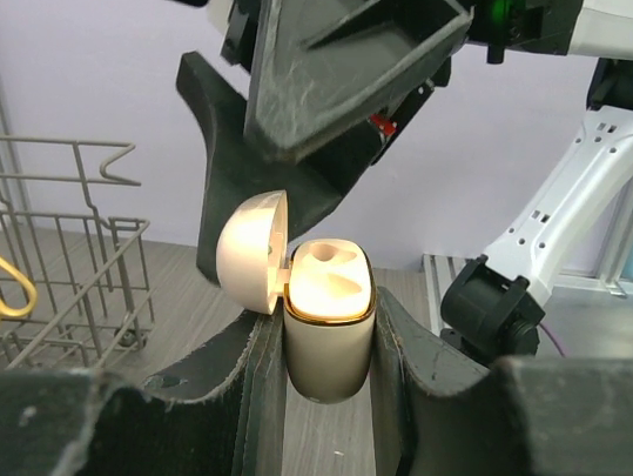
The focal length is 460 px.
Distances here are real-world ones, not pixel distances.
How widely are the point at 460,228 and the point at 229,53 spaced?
1.982 feet

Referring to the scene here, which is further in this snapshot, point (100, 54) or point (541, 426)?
point (100, 54)

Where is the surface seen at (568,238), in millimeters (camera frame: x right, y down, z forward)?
(230, 0, 407)

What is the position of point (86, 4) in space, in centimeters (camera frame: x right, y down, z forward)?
(-33.6, -34.2, 68.5)

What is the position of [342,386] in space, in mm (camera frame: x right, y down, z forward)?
(6, 36, 113)

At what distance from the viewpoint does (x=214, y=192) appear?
6.90 inches

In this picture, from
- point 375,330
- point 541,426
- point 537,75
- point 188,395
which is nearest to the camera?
point 541,426

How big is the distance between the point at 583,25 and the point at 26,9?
75.8 centimetres

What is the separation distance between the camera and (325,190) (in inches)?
8.05

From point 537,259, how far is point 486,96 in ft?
1.12

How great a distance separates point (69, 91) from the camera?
2.450ft

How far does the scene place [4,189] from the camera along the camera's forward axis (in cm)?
81.6

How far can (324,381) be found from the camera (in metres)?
0.11

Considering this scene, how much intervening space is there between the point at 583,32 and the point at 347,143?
0.725ft

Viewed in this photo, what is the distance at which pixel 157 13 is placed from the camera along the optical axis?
2.217 ft

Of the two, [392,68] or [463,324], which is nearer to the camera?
[392,68]

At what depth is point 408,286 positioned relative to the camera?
69.0cm

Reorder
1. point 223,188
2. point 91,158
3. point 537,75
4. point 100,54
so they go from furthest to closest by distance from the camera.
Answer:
1. point 91,158
2. point 100,54
3. point 537,75
4. point 223,188

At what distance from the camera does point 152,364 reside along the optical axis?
517mm

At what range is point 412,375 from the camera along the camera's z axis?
0.229 ft

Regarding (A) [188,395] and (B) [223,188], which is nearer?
(A) [188,395]

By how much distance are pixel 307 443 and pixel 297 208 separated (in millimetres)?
315

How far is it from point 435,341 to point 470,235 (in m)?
0.70
